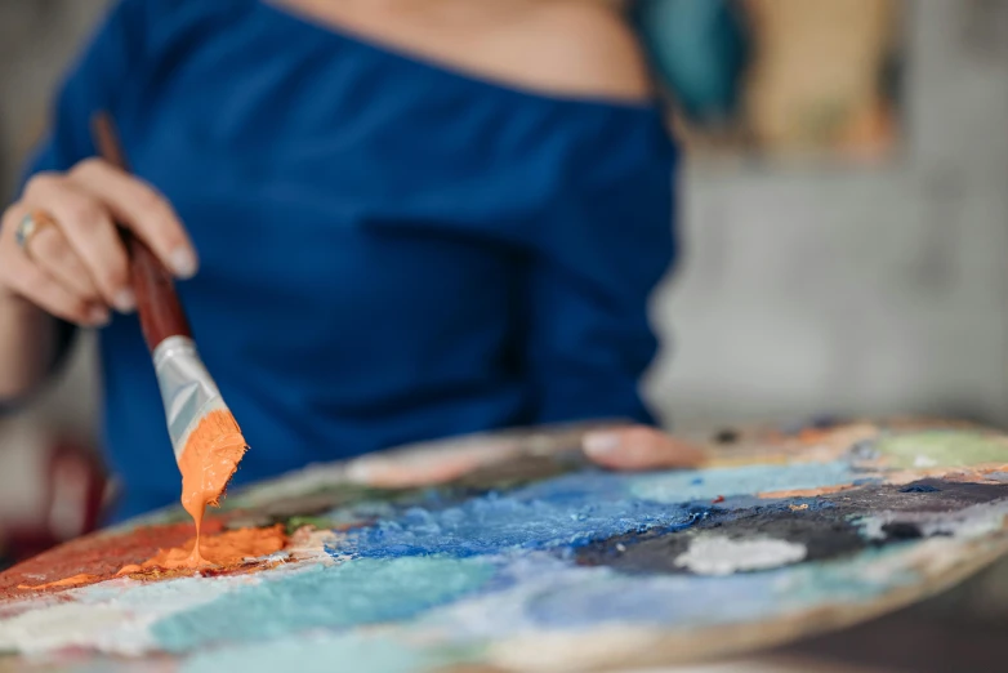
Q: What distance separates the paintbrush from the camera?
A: Approximately 61.8 cm.
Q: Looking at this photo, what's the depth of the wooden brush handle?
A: Approximately 67.3 cm.
